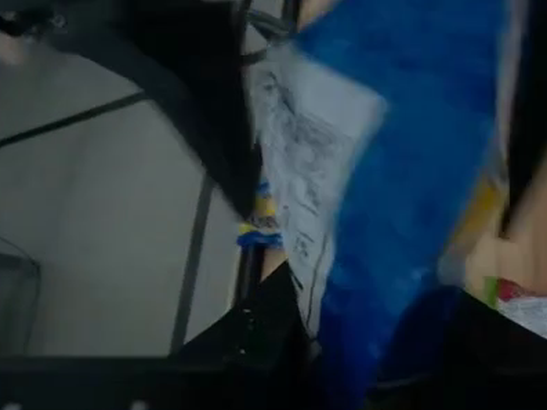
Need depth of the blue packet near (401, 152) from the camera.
roughly 6.3 centimetres
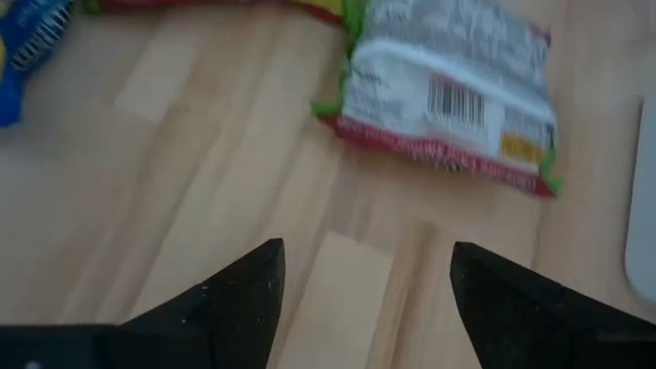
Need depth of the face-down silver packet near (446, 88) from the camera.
roughly 18.2 centimetres
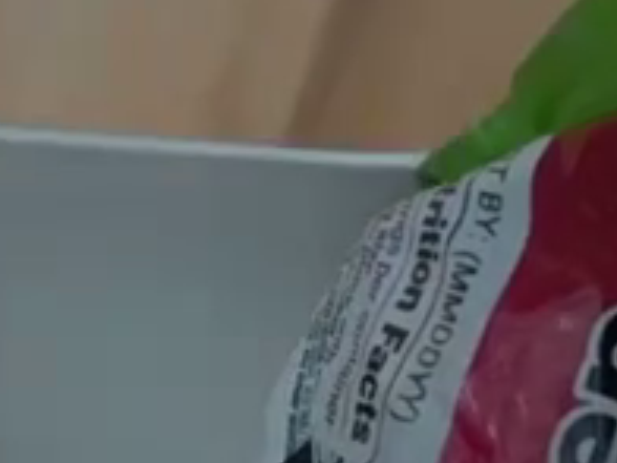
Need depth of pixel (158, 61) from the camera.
roughly 18.5 centimetres
